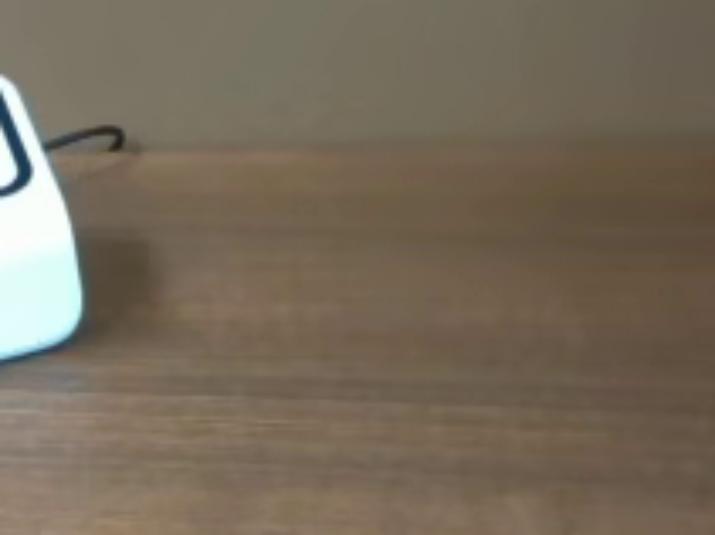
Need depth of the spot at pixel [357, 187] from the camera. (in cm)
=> 57.7 cm
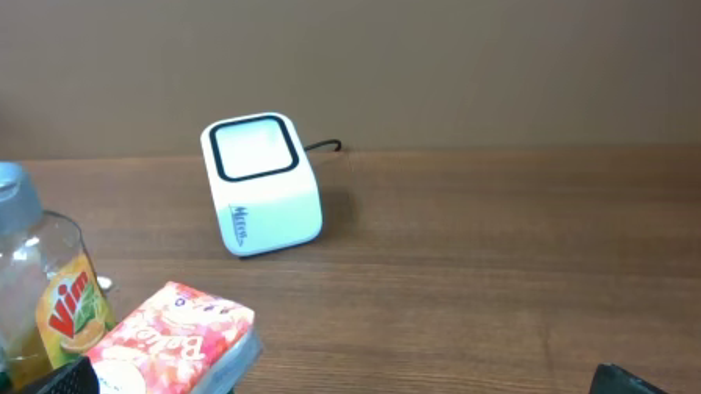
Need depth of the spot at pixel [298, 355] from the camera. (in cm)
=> 33.5 cm
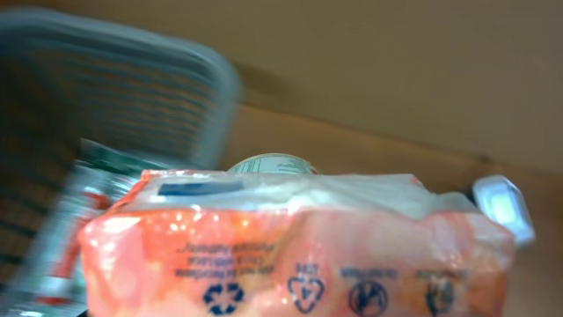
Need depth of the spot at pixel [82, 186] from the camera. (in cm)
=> 46.4 cm
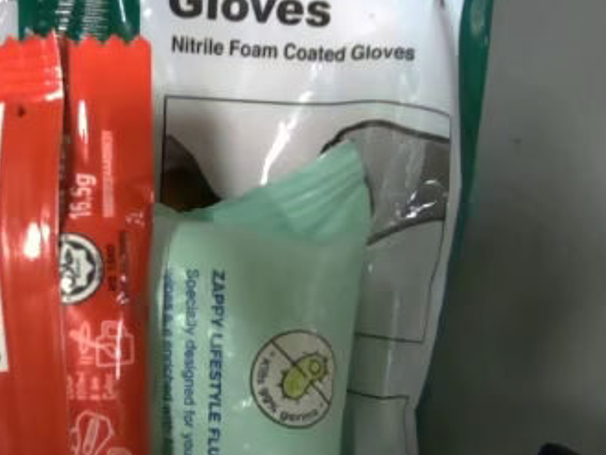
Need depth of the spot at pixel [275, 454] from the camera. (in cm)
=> 7.6 cm
